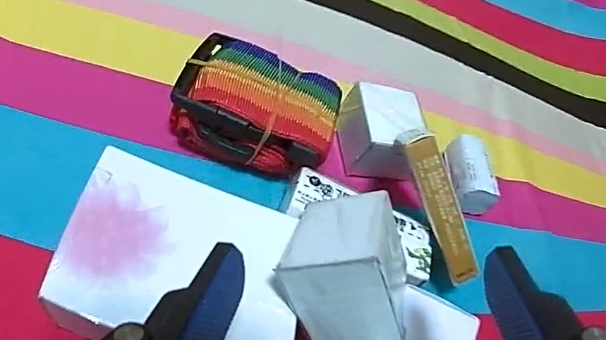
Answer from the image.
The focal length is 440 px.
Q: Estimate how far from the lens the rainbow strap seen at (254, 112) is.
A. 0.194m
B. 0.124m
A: A.
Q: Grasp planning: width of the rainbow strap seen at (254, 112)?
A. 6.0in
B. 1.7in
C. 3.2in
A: C.
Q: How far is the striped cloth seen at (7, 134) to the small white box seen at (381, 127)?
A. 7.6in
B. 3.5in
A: A.
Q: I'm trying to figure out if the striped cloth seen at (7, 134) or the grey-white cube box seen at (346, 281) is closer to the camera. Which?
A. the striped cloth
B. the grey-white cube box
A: B.
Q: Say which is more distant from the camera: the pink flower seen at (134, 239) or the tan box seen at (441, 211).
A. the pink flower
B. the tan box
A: B.
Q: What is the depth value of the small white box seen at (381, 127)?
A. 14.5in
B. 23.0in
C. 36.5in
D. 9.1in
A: D.
